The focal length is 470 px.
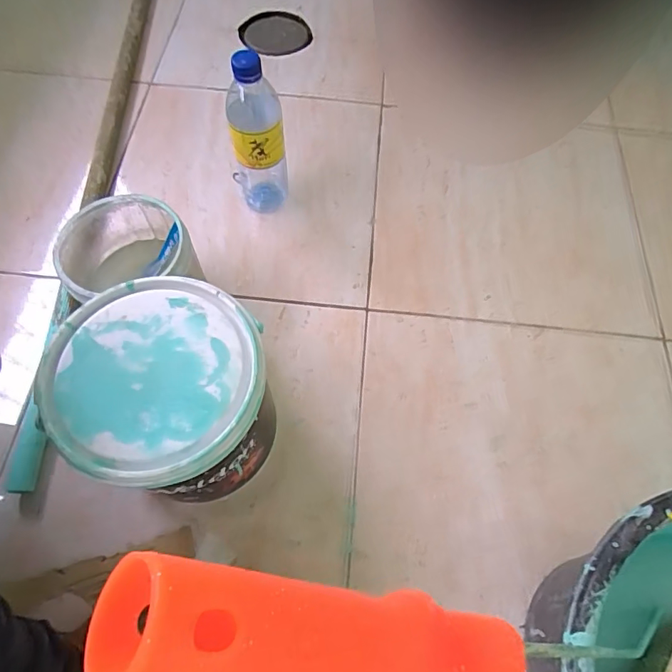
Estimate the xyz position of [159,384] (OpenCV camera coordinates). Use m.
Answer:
(-0.143, 0.039, 0.377)

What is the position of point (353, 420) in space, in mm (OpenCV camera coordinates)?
(20, 101, 557)

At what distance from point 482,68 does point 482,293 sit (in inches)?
28.16

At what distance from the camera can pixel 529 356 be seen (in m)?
0.616

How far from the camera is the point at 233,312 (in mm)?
409

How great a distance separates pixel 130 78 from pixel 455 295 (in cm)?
67.6

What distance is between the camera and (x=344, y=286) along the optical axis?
64.3cm

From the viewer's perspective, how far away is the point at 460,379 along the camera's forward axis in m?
0.596

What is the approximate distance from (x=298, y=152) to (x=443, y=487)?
0.543 metres

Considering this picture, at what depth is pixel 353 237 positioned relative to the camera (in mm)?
682

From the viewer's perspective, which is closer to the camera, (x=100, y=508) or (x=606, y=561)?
(x=606, y=561)

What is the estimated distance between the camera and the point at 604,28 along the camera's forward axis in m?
1.100

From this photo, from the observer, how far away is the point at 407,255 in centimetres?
67.4

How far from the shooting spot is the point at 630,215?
741 mm

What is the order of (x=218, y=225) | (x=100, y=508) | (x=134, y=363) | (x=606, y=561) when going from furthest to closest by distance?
(x=218, y=225) > (x=100, y=508) > (x=134, y=363) > (x=606, y=561)

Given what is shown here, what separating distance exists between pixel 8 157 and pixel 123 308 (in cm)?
55.4

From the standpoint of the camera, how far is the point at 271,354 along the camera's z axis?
1.950 ft

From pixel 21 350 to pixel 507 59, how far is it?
154.7 centimetres

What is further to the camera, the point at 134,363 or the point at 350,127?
the point at 350,127

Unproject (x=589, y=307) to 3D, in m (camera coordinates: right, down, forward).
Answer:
(0.355, -0.040, 0.658)

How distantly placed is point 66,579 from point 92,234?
0.374m

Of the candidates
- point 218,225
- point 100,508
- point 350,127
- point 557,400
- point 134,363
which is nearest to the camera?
point 134,363
